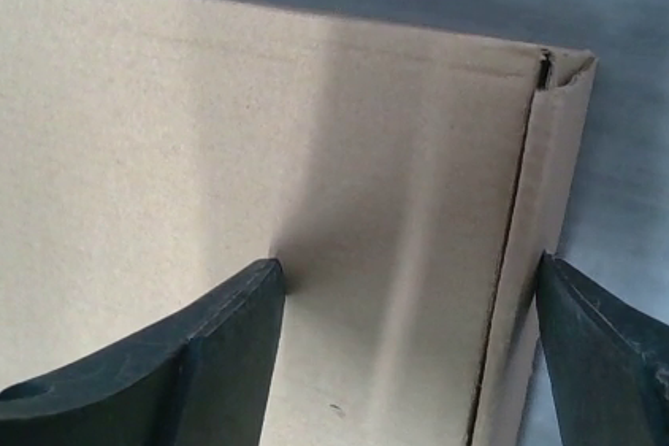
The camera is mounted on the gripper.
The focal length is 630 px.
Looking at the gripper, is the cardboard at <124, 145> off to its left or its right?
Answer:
left
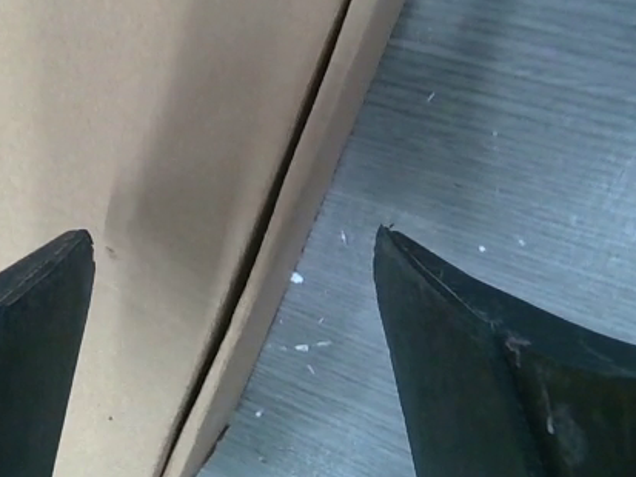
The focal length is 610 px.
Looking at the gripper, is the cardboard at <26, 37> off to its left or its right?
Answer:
left
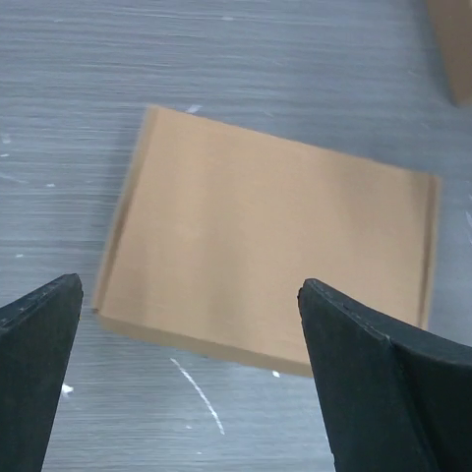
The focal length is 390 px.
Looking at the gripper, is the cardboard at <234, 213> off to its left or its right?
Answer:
right
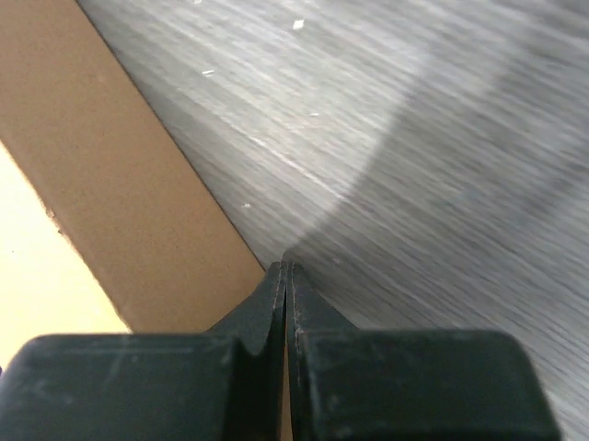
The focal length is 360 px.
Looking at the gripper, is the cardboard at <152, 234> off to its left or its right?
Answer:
left
